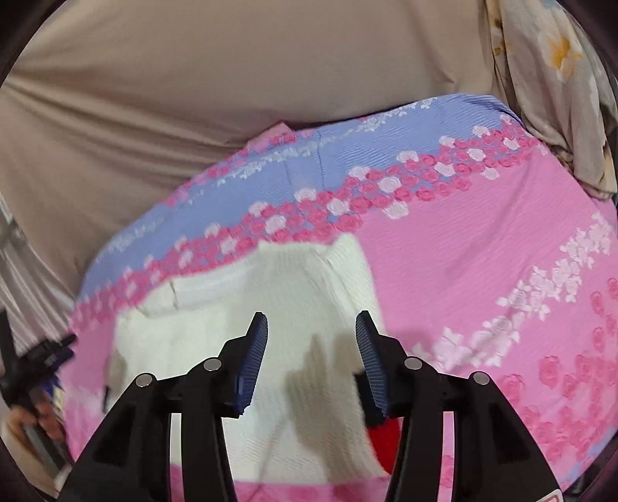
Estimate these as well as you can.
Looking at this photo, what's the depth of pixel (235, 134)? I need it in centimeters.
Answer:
Roughly 52.6 centimeters.
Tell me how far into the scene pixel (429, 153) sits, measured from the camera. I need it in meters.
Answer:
Looks like 0.363 meters.
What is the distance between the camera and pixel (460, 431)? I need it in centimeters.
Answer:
5.2 centimeters or so.
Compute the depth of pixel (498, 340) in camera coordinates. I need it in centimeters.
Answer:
18.1 centimeters or so.
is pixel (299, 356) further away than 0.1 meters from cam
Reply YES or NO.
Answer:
YES
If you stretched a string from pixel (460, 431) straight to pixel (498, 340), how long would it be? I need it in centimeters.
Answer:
19.7 centimeters or so.
